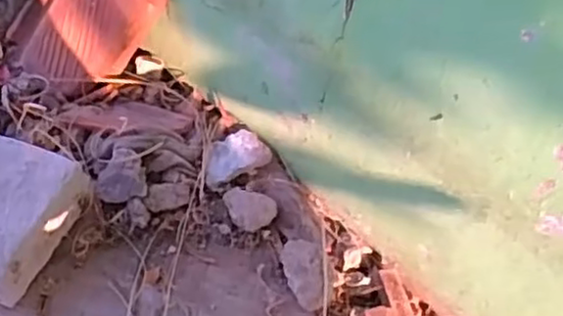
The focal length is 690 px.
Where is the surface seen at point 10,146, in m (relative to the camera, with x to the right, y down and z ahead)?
(-0.429, -0.019, 1.050)

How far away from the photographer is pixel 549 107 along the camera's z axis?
0.773 meters

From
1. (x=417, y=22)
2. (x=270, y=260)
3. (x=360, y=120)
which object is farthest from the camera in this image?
(x=270, y=260)

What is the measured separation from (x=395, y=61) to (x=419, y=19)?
7.2cm

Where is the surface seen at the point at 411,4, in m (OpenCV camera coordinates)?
(0.149, -0.178, 0.826)

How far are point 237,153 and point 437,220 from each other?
1.159ft

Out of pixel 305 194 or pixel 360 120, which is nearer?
pixel 360 120

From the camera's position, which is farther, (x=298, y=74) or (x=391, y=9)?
(x=298, y=74)

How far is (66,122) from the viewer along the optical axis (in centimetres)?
118.4

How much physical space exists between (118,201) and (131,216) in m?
0.035

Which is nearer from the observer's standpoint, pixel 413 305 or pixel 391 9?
pixel 391 9

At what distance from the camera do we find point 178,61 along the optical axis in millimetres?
1303

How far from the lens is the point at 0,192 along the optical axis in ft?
3.308

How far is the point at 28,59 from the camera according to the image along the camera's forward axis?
50.58 inches

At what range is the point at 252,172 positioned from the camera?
1168 mm

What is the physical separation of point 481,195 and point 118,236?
55.5cm

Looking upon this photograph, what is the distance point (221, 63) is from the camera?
3.774ft

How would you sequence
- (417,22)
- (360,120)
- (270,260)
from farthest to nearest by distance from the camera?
(270,260) → (360,120) → (417,22)

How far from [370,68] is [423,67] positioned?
0.269 feet

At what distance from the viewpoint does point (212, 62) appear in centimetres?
116.3

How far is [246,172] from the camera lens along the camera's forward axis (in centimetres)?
116.1

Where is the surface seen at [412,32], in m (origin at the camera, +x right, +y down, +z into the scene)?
(0.154, -0.149, 0.846)

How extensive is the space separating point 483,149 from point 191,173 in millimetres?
498
